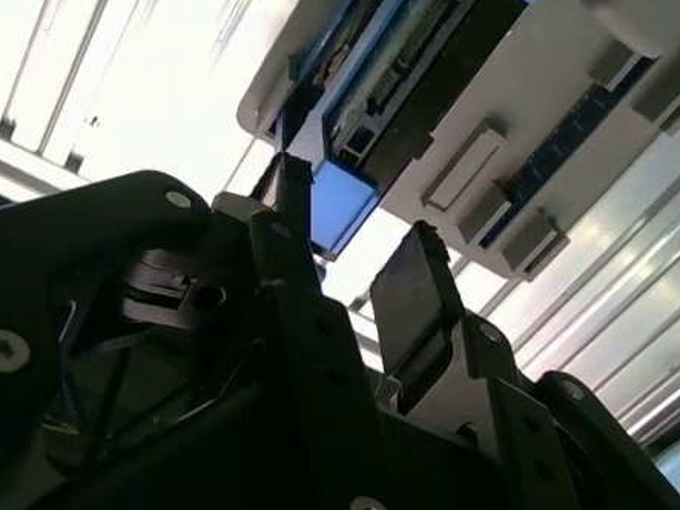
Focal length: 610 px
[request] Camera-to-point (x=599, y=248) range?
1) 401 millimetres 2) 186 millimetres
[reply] 1
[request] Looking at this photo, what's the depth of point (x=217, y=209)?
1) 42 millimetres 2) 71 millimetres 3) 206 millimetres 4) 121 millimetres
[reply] 4
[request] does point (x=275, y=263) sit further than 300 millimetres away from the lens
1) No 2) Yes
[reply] 1
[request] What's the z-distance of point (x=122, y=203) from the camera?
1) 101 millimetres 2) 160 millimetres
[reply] 1
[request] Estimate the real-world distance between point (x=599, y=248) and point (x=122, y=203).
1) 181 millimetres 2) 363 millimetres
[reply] 2
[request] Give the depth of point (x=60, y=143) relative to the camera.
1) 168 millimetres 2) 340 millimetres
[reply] 2
